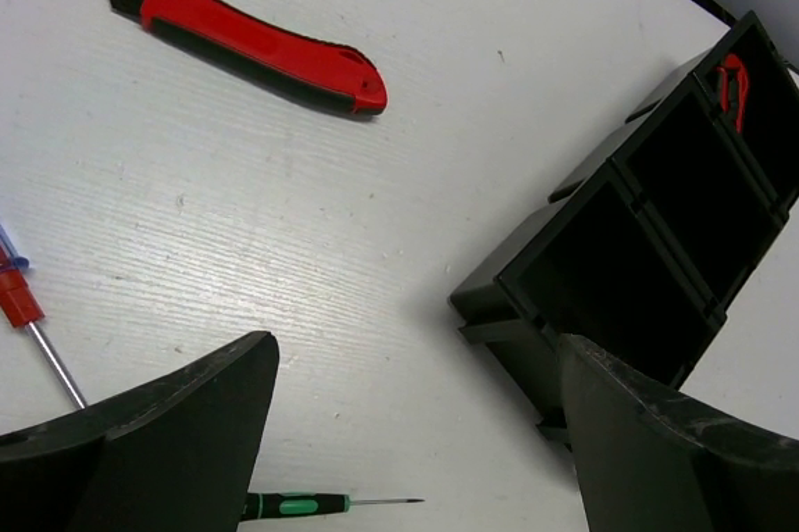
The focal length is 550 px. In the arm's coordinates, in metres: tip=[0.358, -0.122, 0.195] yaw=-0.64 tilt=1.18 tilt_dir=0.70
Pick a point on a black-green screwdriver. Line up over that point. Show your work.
Black-green screwdriver: pixel (260, 506)
Going straight down, the gripper lands at: (267, 380)
Offset right in the image ≈ -0.001 m
Offset up in the image ≈ -0.064 m
Image right, in the arm's axes = (cos(yaw), sin(yaw)) = (cos(-0.64), sin(-0.64)) = (0.802, -0.597)
Image up, in the arm's axes = (-sin(yaw), cos(yaw)) = (0.597, 0.802)
Move = offset right · image right + offset up · image up = -0.001 · (0.802, -0.597) + (-0.064) · (0.597, 0.802) = (-0.039, -0.051) m
Goal = tip + move = (0.358, -0.122) + (-0.039, -0.051) = (0.319, -0.173) m
Length of the move = √((-0.039)² + (-0.051)²) = 0.064 m
Lined up before moving (within 0.02 m)? 0.064 ≥ 0.02, so no
